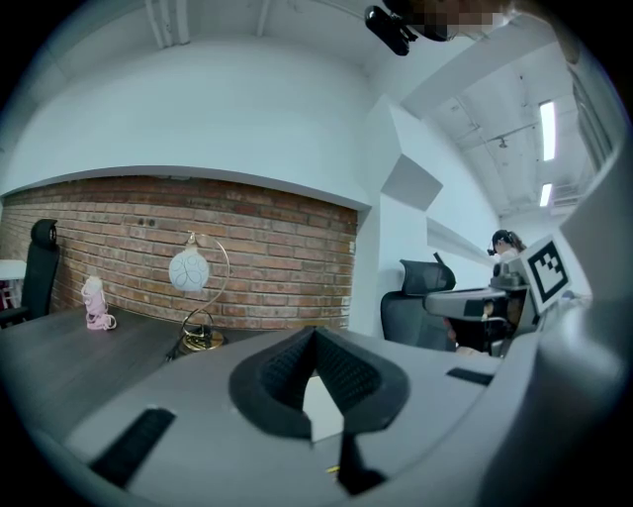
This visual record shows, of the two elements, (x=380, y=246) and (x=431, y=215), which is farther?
(x=431, y=215)

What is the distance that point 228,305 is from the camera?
59.5cm

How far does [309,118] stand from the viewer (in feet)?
2.063

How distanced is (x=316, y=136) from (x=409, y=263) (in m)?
0.759

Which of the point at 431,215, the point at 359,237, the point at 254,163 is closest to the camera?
the point at 254,163

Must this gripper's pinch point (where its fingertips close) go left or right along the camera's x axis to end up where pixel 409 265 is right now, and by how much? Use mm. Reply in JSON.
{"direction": "right", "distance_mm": 396}

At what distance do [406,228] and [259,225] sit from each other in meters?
0.755

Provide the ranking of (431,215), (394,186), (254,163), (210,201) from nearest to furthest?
(254,163)
(210,201)
(394,186)
(431,215)

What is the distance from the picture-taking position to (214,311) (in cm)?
56.8

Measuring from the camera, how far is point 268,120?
55.2 centimetres

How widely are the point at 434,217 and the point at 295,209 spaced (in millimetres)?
1007

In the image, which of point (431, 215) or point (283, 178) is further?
point (431, 215)

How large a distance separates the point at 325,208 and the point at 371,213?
0.796ft

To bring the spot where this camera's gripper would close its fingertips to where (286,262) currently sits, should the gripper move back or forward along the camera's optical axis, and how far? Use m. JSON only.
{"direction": "forward", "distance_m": 0.589}

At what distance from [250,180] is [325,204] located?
1.309ft

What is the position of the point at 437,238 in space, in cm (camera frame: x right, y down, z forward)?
(116.5, -14.3, 119.3)

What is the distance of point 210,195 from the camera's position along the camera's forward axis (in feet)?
1.911

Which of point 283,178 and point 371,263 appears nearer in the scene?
point 283,178

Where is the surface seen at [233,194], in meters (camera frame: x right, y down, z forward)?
(-0.383, -0.274, 0.622)

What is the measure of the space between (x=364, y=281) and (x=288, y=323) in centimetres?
43.3

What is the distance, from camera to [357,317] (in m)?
0.739

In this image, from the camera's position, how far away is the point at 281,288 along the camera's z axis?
68.4 cm

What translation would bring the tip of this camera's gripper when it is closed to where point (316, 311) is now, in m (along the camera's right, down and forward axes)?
(-0.002, 0.248, 0.630)

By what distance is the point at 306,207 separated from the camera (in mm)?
747

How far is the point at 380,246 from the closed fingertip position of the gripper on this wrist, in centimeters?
63.1

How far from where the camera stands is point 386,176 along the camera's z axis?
2.101 ft

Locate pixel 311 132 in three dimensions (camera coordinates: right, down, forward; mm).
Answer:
(-24, -607, 629)
